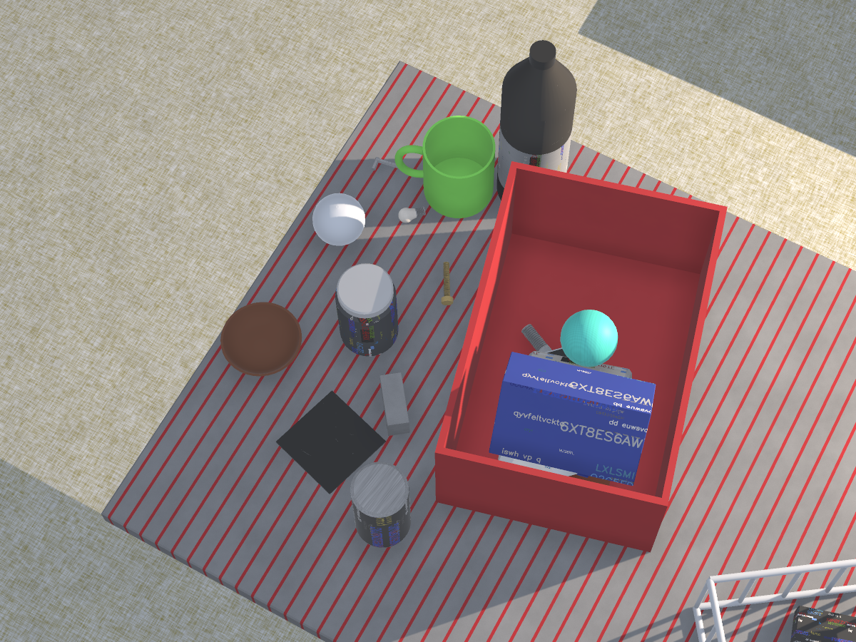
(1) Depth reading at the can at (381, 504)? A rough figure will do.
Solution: 1.9 metres
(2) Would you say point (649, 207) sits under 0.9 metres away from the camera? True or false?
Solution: false
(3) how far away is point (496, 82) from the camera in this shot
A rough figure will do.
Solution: 3.0 metres
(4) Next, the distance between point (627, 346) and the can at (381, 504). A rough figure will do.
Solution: 0.4 metres
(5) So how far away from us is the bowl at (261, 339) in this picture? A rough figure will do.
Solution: 2.1 metres
